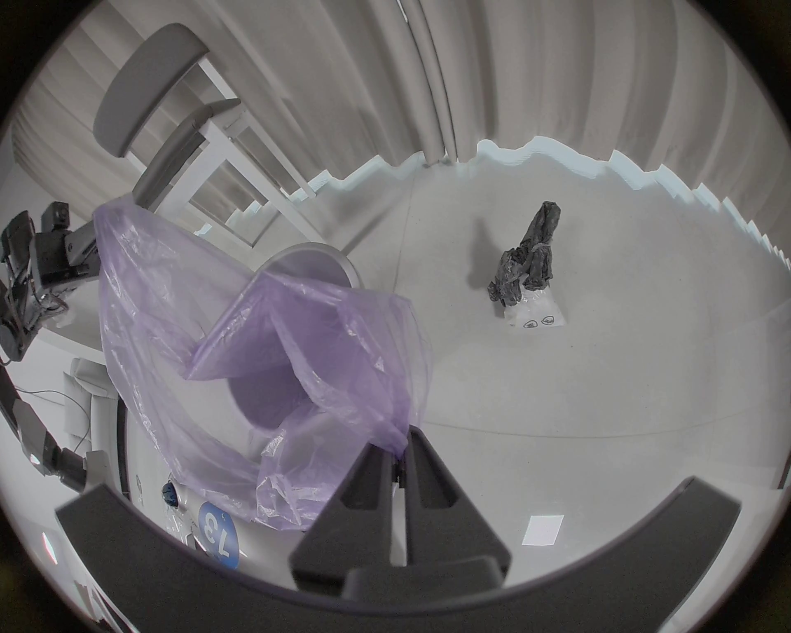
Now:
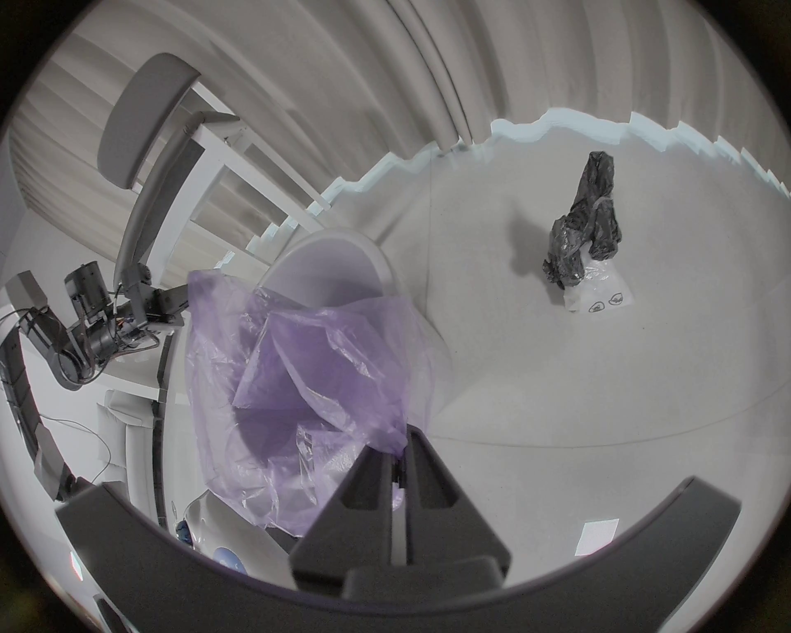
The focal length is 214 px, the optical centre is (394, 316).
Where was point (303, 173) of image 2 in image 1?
[293, 159]
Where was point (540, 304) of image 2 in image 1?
[486, 315]
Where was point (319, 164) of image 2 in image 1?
[308, 154]
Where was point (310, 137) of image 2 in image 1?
[305, 128]
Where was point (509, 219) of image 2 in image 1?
[473, 238]
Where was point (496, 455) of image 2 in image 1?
[436, 433]
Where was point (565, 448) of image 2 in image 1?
[492, 434]
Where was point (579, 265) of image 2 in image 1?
[517, 291]
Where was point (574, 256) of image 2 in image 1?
[513, 283]
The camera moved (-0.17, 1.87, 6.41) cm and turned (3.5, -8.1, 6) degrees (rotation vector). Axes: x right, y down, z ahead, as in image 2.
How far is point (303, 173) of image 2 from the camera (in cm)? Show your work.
Match in image 1: (293, 159)
Lens distortion: too large to triangulate
Estimated depth ≈ 64.9 cm
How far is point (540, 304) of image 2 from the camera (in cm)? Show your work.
Match in image 1: (486, 315)
Lens distortion: too large to triangulate
Estimated depth ≈ 29.2 cm
